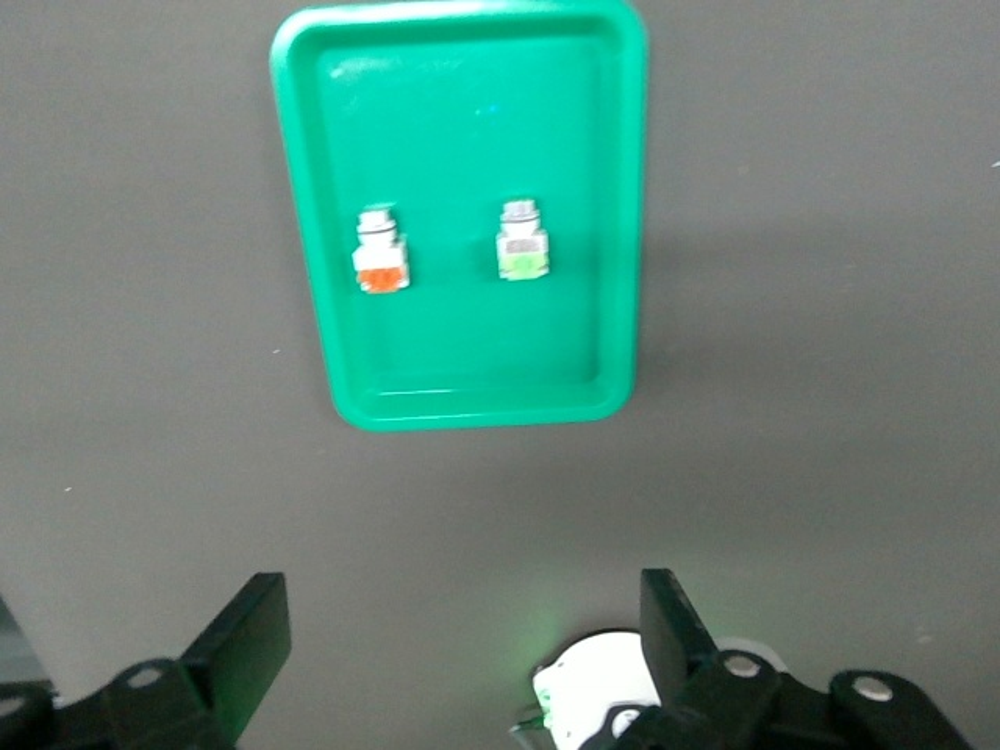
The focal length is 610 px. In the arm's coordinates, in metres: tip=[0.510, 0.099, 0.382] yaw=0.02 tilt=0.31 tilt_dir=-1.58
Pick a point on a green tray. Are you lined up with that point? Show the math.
Green tray: pixel (469, 411)
Spot straight below the gripper: (494, 279)
Offset right in the picture ≈ -0.025 m
Offset up in the picture ≈ -0.115 m
Picture right, in the arm's axes = (cos(yaw), sin(yaw)) = (cos(0.02), sin(0.02)) = (1.000, 0.020)
Picture up, in the arm's axes = (-sin(yaw), cos(yaw)) = (-0.020, 1.000)
Move = offset right × picture right + offset up × picture up = -0.025 × (1.000, 0.020) + (-0.115) × (-0.020, 1.000) = (-0.023, -0.116) m
Target = tip + move = (0.510, 0.099) + (-0.023, -0.116) = (0.487, -0.017) m
Length of the move = √((-0.023)² + (-0.116)²) = 0.118 m
Lined up (within 0.02 m)? 0.118 ≥ 0.02, so no
